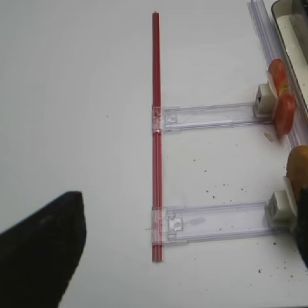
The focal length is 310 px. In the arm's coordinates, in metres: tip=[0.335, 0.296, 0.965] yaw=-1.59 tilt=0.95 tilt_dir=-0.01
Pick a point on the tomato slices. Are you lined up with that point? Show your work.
Tomato slices: pixel (281, 97)
Where the gripper would land, going straight down: (192, 291)
Error right in the picture: about 0.103 m
Error up in the picture: about 0.187 m
Picture right, in the arm's axes = (cos(yaw), sin(yaw)) = (cos(-1.59), sin(-1.59)) = (-0.019, -1.000)
Picture up, in the arm's axes = (-sin(yaw), cos(yaw)) = (1.000, -0.019)
Move = error right * picture right + error up * picture up = 0.103 * (-0.019, -1.000) + 0.187 * (1.000, -0.019) = (0.185, -0.107) m
Target = tip + move = (0.335, 0.296) + (0.185, -0.107) = (0.520, 0.189) m
Length of the move = sqrt(0.185^2 + (-0.107)^2) = 0.214 m
Lined up (within 0.02 m)? 0.214 >= 0.02, so no
